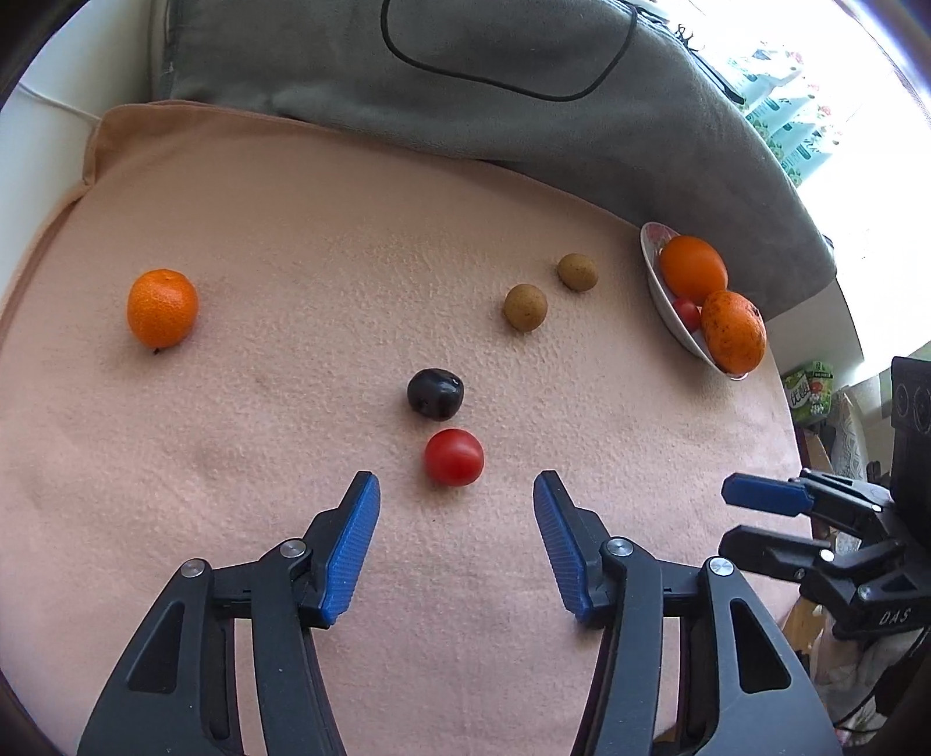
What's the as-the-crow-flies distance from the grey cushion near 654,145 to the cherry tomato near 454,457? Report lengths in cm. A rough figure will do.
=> They're about 27 centimetres apart.
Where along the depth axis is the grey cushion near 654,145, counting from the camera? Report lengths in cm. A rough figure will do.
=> Approximately 20 centimetres.
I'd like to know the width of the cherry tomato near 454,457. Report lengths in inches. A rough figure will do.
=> About 1 inch.
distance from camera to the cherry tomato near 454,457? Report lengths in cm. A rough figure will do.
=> Around 14 centimetres.
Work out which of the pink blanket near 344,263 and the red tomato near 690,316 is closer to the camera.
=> The pink blanket is closer to the camera.
